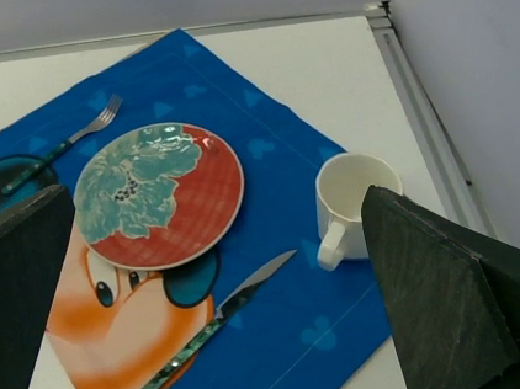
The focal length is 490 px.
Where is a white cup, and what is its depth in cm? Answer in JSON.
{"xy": [345, 177], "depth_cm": 50.7}
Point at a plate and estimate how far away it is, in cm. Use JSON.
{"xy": [159, 193], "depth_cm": 62.0}
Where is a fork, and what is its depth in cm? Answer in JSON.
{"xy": [107, 116], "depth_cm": 72.7}
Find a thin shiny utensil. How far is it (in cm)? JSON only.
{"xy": [238, 298], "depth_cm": 52.5}
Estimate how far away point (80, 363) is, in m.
0.504
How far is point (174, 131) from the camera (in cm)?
67.2
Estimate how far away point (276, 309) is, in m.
0.513
